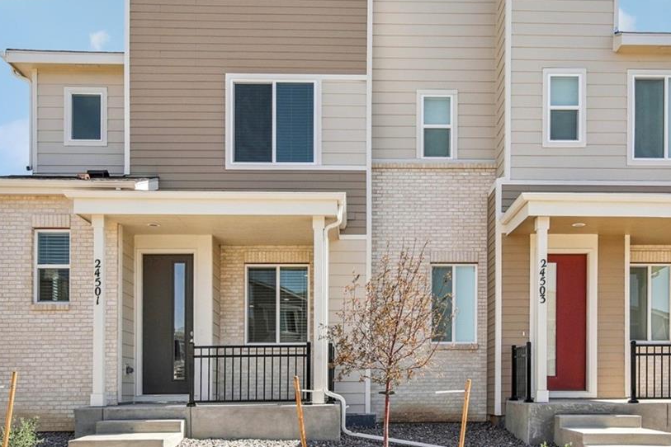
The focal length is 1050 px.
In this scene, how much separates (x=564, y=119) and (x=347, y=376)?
5394mm

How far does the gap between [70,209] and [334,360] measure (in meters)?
4.64

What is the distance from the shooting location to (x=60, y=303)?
1585cm

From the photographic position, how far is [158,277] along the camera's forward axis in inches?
656

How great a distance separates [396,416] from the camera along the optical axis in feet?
56.9

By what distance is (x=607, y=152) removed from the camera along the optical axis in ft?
54.7

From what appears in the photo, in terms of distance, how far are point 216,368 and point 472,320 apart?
178 inches

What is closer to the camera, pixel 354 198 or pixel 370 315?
pixel 370 315

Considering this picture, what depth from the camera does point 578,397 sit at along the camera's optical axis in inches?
637

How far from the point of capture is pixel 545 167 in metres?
16.6

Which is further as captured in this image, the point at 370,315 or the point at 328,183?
the point at 328,183

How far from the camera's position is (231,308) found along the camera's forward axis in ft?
56.6

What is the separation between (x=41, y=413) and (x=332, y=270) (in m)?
4.89

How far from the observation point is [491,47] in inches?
705

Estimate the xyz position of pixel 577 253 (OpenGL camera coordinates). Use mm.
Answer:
(3885, -484, -16756)

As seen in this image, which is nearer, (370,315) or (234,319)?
(370,315)

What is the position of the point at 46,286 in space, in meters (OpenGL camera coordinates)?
(-4.30, -0.93, -15.94)

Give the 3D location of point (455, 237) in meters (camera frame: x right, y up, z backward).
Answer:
(2.03, -0.23, -17.64)

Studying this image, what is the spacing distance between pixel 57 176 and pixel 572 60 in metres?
8.61

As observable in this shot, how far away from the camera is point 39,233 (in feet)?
52.4

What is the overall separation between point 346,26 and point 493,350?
5838 mm
